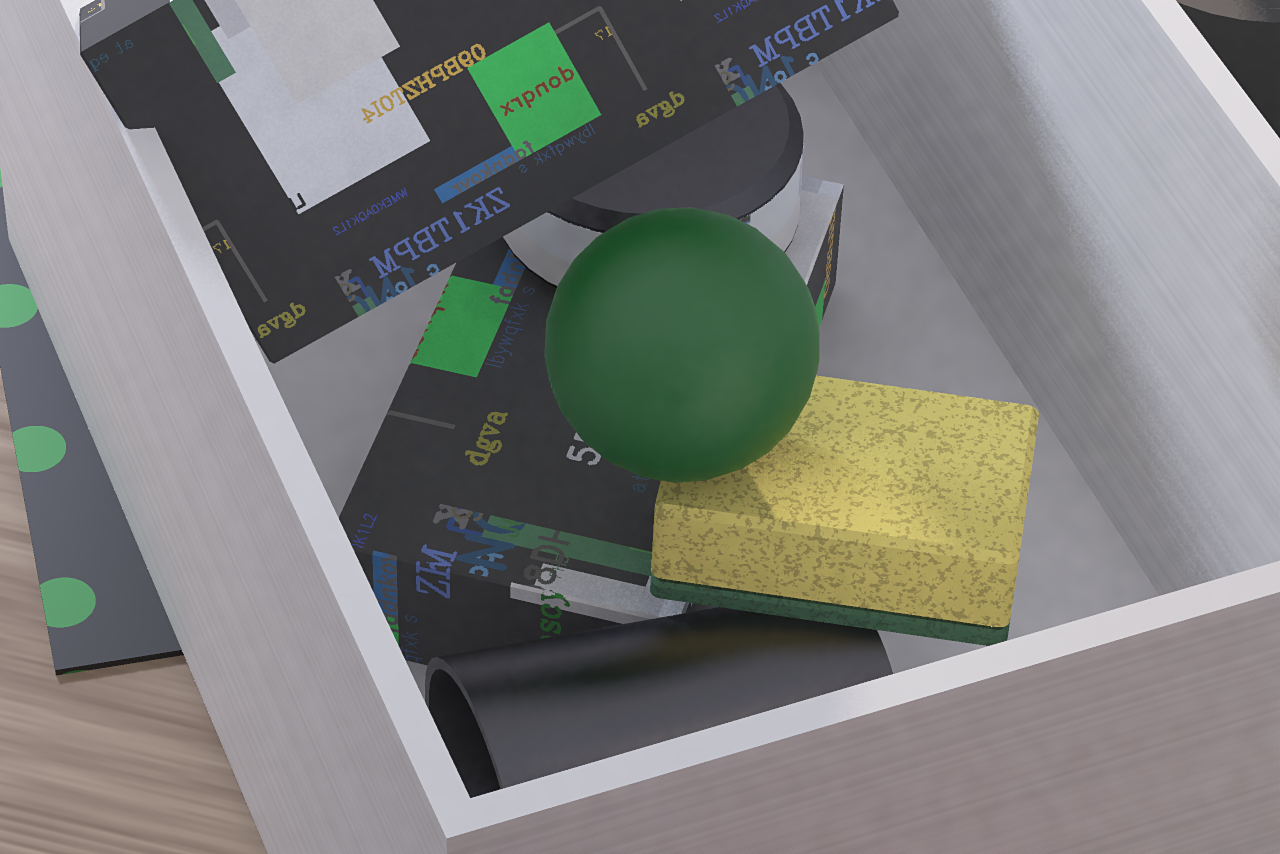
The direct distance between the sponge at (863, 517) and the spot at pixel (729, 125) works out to 16 cm.
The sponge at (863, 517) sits 99 cm from the camera.
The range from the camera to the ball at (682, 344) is 95 cm.
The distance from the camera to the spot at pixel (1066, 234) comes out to 109 cm.
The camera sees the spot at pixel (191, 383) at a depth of 96 cm.
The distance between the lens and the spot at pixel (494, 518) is 105 cm.
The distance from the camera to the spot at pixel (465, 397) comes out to 108 cm.
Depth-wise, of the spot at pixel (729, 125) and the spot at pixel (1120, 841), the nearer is the spot at pixel (1120, 841).
